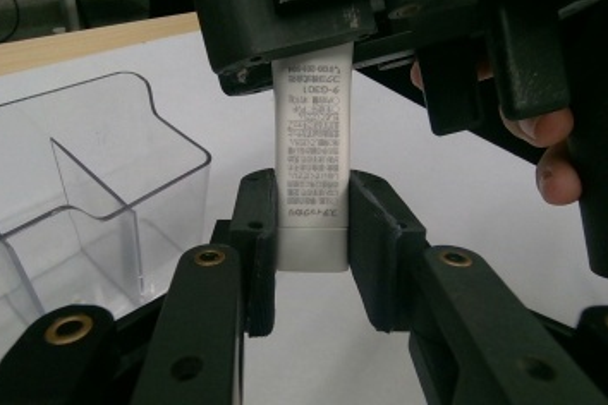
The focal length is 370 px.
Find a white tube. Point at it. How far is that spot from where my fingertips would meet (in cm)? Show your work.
Where the fingertips would meet: at (318, 205), depth ≈ 11.2 cm
White tube: at (311, 165), depth ≈ 8.7 cm
Ahead = object depth - fingertip depth = 8.7 - 11.2 = -2.5 cm
Right of the fingertips ≈ -0.4 cm
Down from the fingertips ≈ -1.0 cm
Straight-line distance = √(ahead² + right² + down²) = √((-2.5)² + (-0.4)² + (-1.0)²) = 2.7 cm
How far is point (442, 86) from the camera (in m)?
0.141
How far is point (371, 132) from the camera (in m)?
0.380
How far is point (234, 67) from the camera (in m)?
0.089
